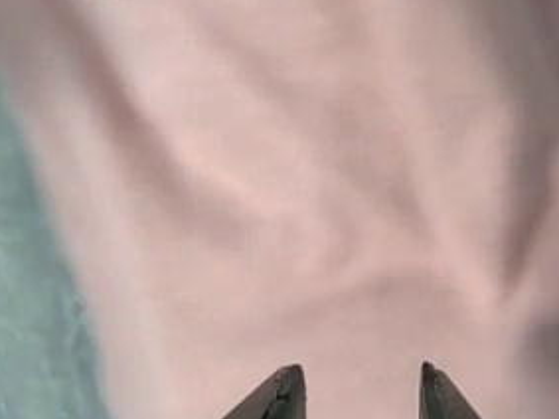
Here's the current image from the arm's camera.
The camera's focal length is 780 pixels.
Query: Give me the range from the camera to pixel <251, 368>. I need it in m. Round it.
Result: About 0.23 m.
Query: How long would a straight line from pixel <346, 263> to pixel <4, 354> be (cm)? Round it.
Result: About 42 cm.
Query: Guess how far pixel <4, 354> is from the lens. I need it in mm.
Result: About 548 mm.
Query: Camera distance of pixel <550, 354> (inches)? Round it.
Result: About 6 in.
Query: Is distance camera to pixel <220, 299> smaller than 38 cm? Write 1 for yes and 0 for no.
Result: 1
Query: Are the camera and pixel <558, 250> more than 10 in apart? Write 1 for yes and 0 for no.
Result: 0
